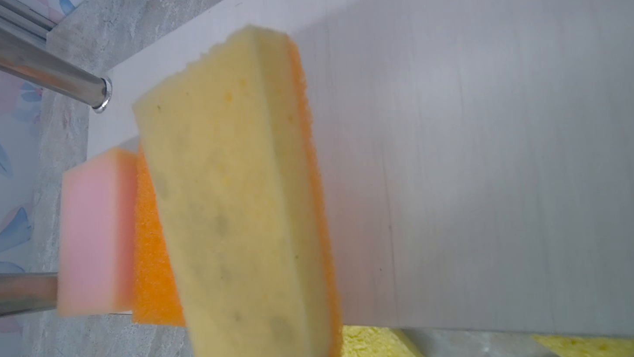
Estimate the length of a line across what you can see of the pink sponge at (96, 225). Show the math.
True span ≈ 10.0 cm
Edges: (94, 313), (99, 155)
Span in pixels = √((99 − 94)² + (313 − 155)²) = 158 px
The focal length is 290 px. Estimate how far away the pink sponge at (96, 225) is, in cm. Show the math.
Depth = focal length × true span / span in pixels = 290 × 10.0 / 158 = 18.4 cm
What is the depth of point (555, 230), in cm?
11.1
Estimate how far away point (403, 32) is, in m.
0.15
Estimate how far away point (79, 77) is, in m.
0.24
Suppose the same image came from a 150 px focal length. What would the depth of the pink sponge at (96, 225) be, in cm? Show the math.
Depth = focal length × true span / span in pixels = 150 × 10.0 / 158 = 9.5 cm
